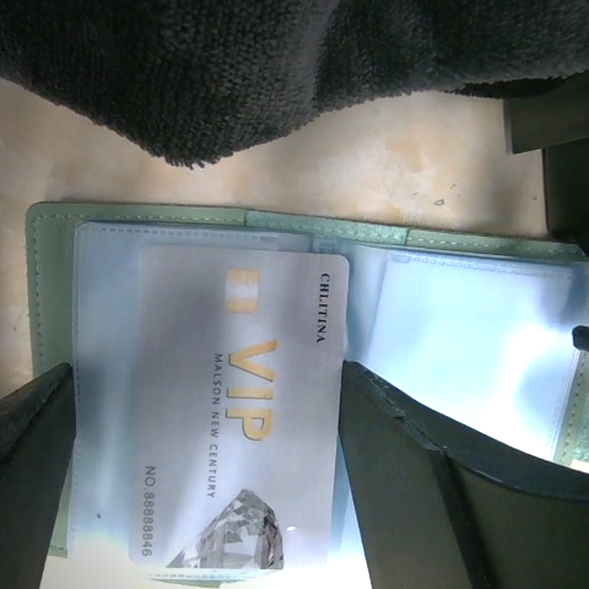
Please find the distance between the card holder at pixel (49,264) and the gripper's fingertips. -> The card holder at pixel (49,264) is 2.1 inches away.
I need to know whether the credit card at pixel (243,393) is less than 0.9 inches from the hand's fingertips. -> Yes
